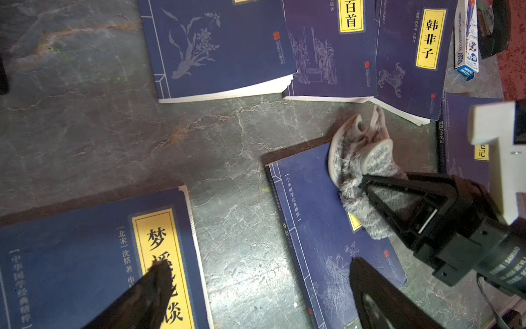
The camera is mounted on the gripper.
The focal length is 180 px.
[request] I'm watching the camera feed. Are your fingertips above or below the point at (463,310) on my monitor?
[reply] Above.
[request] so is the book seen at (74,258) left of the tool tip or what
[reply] Yes.
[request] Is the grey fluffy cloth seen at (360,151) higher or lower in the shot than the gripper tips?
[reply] Higher.
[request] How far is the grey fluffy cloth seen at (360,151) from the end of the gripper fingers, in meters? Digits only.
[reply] 0.174
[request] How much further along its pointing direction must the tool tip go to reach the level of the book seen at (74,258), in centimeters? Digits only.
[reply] 2.6
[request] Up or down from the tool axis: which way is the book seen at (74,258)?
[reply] down
